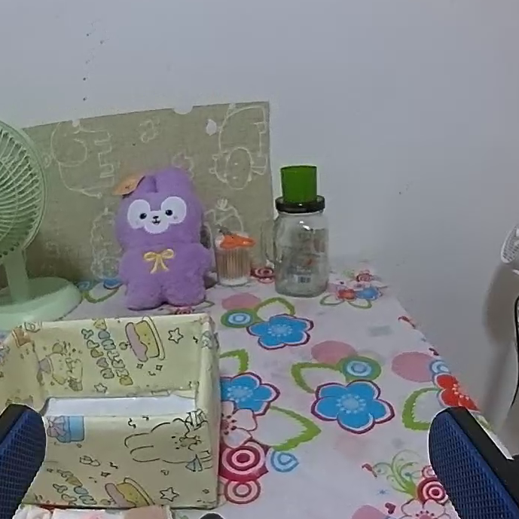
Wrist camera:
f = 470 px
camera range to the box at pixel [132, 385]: 44.5 centimeters
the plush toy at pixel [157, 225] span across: 12.5 centimeters
